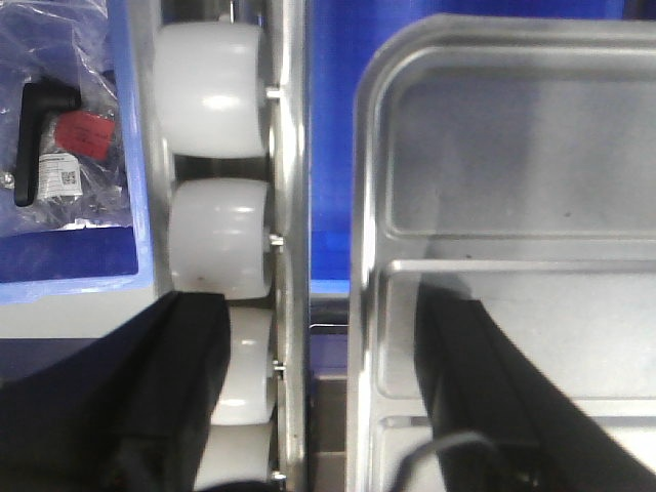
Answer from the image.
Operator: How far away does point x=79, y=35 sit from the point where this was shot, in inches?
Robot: 19.3 in.
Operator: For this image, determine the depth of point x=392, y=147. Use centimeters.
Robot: 11.8 cm.
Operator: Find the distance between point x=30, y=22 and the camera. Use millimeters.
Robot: 486 mm.
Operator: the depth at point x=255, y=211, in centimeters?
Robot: 13.2 cm.
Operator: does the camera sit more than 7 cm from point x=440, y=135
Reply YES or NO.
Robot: YES.
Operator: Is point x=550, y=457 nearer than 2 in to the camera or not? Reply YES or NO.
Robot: NO.
